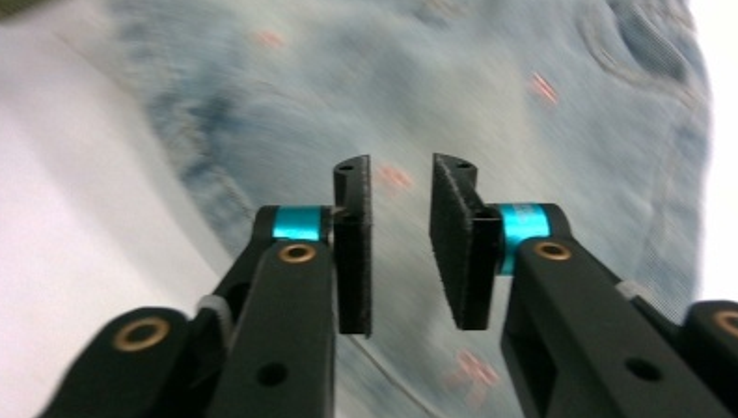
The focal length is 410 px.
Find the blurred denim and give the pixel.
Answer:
[496,84]

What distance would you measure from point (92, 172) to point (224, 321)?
20.5 cm

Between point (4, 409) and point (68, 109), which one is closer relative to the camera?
point (4, 409)

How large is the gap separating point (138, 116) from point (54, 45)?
0.365ft

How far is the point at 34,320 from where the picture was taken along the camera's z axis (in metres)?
0.177

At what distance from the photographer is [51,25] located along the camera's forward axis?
0.980 feet

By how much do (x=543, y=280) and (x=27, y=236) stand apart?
0.240 metres

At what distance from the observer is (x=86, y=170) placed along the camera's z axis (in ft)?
0.728

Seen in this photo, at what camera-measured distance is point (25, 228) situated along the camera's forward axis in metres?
0.203

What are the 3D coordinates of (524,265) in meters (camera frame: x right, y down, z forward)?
(0.028, 0.010, 0.073)

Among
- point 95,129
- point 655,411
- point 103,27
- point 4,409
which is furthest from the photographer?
point 103,27

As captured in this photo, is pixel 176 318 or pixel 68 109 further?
pixel 68 109

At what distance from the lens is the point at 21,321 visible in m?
0.177

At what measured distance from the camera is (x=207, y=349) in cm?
6.2

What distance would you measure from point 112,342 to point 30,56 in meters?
0.324

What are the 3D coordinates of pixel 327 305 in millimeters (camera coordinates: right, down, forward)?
(-6, 14, 61)

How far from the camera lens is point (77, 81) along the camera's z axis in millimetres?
263

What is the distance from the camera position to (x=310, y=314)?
0.192 ft
